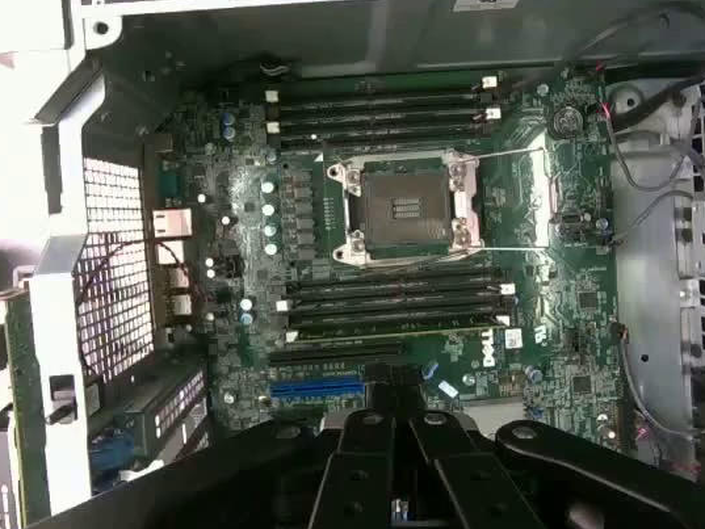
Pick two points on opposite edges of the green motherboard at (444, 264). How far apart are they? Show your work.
Physical size ≈ 28.7 cm
Edge pixels: (196, 276), (613, 256)
Size in pixels = √((613 - 196)² + (276 - 256)²) = 417 px
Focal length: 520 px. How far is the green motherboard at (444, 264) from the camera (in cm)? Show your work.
Distance from the camera = focal length × physical size / size in pixels = 520 × 28.7 / 417 = 35.8 cm
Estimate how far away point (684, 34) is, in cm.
30.2
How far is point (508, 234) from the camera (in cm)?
35.6
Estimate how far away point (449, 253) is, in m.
0.35
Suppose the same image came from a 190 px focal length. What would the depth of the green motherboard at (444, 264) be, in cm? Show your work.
Distance from the camera = focal length × physical size / size in pixels = 190 × 28.7 / 417 = 13.1 cm
